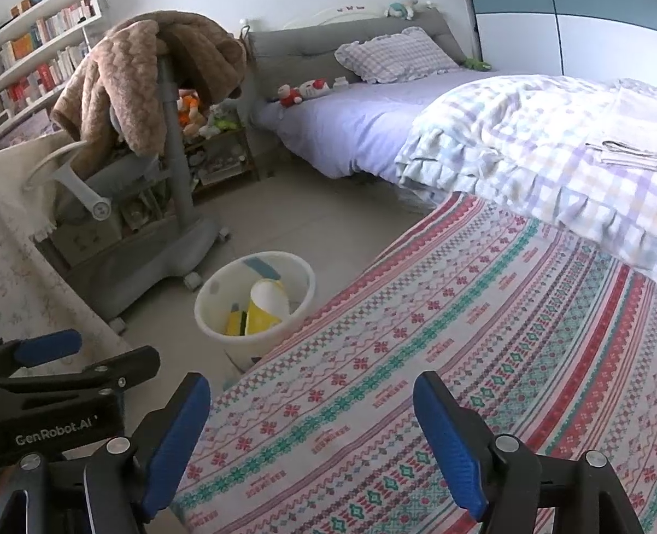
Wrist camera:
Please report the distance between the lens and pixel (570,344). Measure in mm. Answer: about 275 mm
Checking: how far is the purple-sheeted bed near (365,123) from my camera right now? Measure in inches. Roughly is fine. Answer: about 37 in
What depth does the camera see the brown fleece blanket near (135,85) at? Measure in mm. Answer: about 704 mm
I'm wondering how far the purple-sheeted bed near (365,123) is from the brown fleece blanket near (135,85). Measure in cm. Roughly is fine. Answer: about 67 cm
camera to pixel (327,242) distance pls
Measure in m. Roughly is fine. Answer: about 1.13 m
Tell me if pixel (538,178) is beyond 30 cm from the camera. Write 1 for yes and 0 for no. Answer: 1
